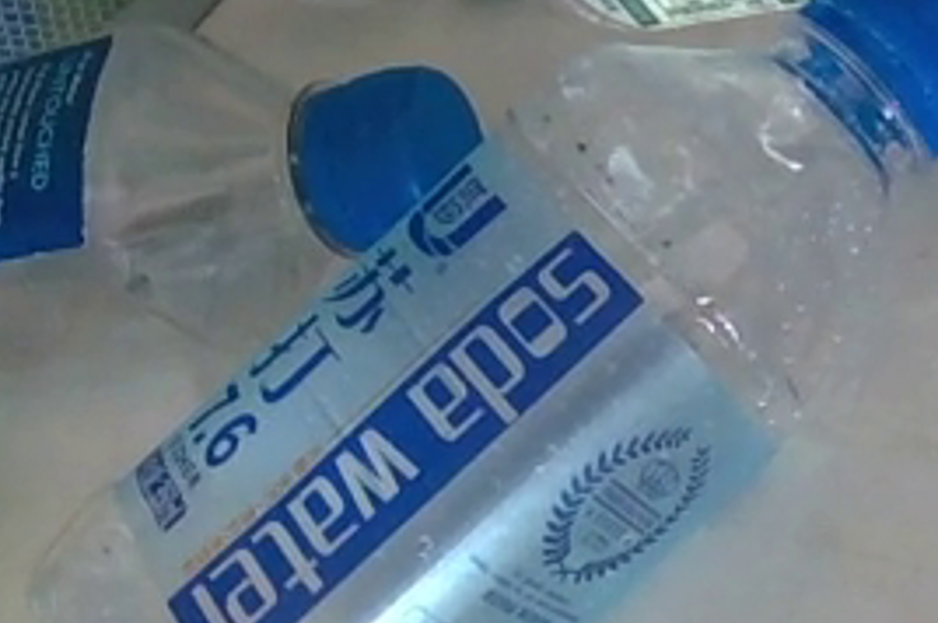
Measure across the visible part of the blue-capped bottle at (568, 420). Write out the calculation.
Physical span ≈ 6.1 cm
Edges: (394, 232), (677, 537)
Span in the image = √((677 − 394)² + (537 − 232)²) = 416 px
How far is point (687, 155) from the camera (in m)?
0.19
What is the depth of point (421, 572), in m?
0.18
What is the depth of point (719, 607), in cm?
22.0
